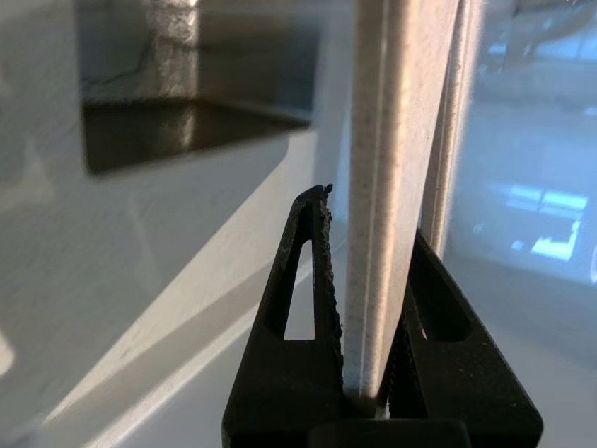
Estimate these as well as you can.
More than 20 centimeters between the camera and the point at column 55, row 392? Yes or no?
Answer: Yes.
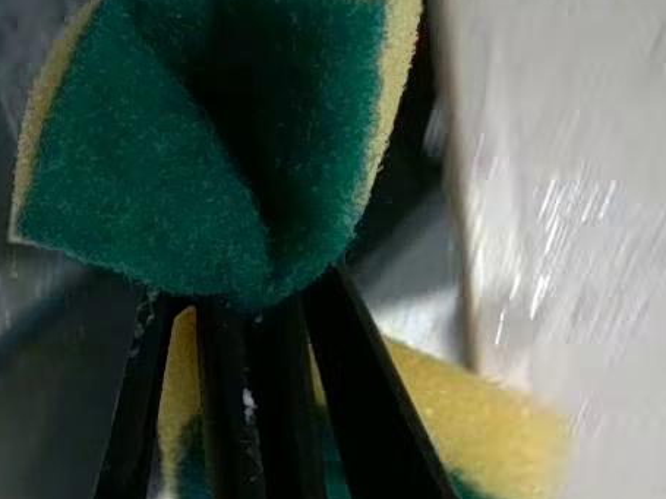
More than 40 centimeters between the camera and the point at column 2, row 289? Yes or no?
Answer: Yes.
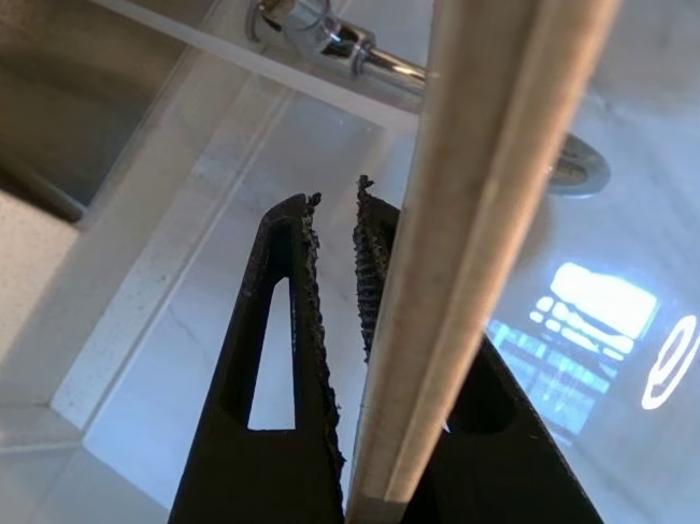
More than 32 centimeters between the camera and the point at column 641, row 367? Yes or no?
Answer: Yes.
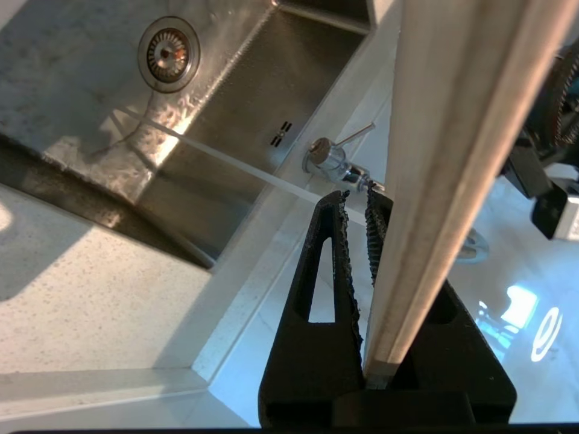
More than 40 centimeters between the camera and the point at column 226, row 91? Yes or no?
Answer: Yes.
